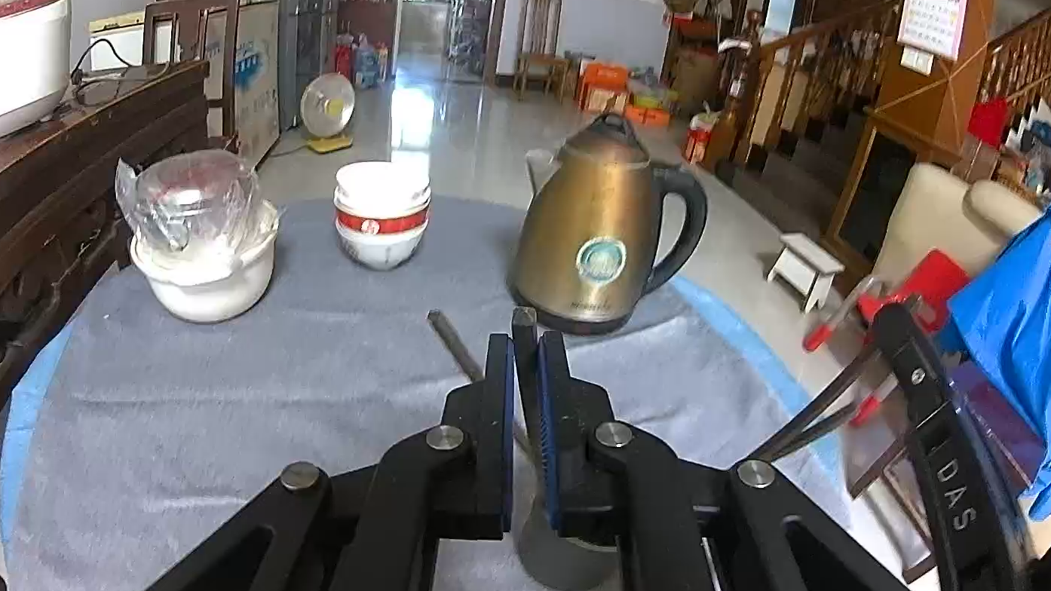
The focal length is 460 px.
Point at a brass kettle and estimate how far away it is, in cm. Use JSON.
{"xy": [583, 269], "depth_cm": 47.1}
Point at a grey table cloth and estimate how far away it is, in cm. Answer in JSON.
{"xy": [163, 422], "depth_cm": 29.7}
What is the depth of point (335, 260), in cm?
56.7
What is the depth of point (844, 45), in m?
2.670
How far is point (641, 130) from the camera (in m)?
3.854
